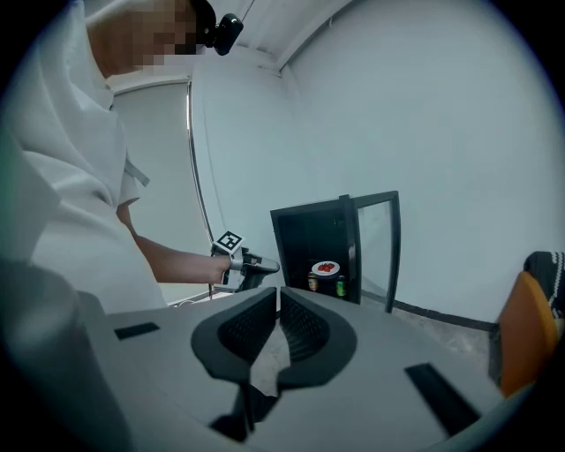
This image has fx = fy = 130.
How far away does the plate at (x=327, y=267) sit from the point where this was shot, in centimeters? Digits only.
72.6
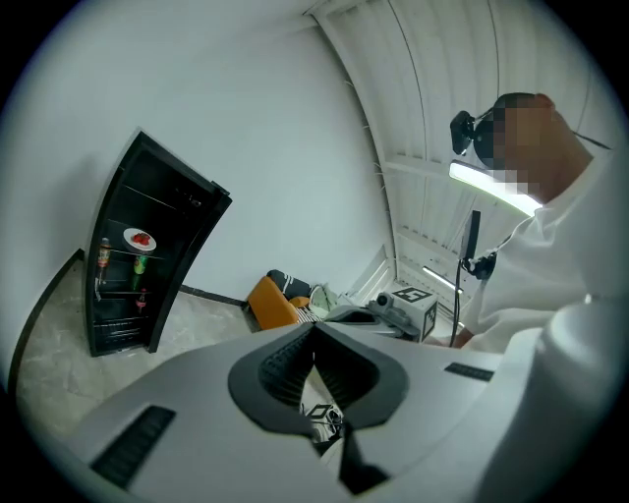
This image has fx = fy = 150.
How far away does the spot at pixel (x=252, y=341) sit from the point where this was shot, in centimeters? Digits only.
7.3
